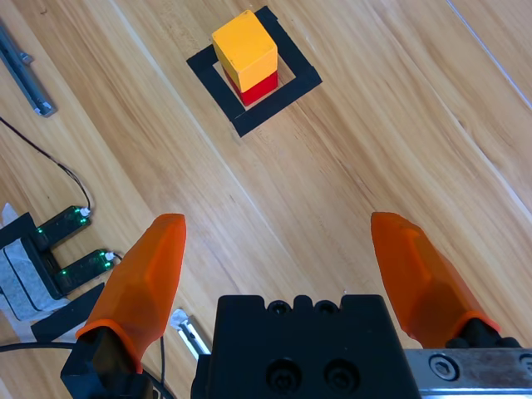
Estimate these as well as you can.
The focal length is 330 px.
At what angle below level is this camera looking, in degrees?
85 degrees

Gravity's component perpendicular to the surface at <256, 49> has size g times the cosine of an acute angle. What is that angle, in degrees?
0 degrees

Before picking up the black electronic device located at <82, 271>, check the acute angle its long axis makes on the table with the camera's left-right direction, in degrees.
29 degrees

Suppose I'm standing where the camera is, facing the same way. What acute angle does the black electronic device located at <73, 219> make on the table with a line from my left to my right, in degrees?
34 degrees

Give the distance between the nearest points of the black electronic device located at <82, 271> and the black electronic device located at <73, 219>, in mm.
24 mm

